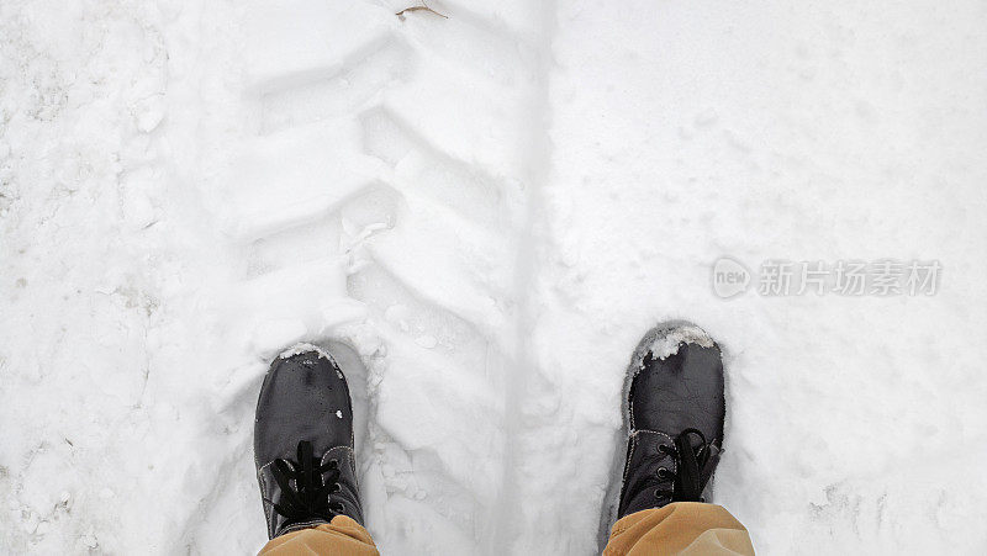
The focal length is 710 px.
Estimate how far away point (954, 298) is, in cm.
75.7
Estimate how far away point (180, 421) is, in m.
0.77
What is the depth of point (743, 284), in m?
0.76
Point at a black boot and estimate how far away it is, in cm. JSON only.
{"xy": [671, 418], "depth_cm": 78.9}
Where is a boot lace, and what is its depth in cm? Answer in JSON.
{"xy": [306, 487], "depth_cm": 74.3}
